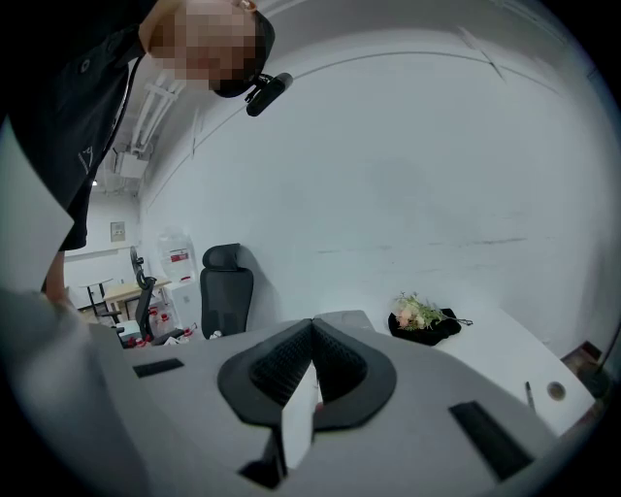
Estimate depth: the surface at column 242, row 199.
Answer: ~34.3 inches
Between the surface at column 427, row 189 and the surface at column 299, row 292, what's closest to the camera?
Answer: The surface at column 427, row 189
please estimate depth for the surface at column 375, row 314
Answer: ~24.0 inches
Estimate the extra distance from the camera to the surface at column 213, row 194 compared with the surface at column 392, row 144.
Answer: ~18.9 inches
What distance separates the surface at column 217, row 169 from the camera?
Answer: ~38.2 inches
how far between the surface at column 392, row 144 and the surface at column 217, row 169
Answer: ~47.2 inches
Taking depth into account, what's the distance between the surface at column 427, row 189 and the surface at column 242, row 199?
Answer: ~39.5 inches
